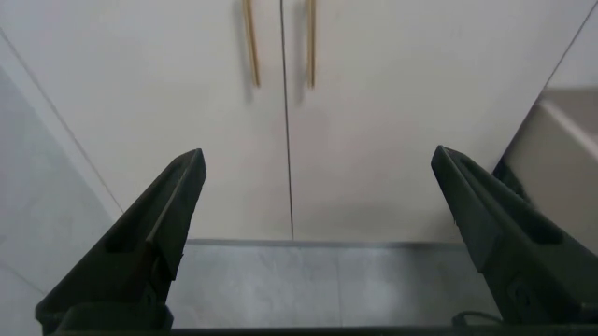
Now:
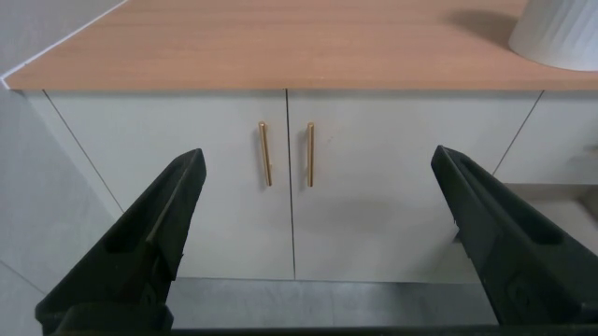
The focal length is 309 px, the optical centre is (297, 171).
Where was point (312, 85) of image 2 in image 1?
out of view
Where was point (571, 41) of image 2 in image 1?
out of view
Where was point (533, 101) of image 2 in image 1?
out of view
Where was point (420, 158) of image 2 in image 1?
[457, 43]
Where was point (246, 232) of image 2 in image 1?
[232, 170]
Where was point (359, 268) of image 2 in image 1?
[369, 223]
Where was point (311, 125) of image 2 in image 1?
out of view
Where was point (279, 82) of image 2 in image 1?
out of view
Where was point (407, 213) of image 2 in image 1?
[434, 137]
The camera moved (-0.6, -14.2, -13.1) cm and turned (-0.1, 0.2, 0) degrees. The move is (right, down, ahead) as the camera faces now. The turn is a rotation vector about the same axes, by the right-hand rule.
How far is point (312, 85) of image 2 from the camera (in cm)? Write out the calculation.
In image 1: out of view, so can't triangulate
Estimated depth: about 41.7 cm
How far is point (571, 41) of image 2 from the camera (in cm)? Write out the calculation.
In image 1: out of view, so can't triangulate
Estimated depth: about 40.1 cm
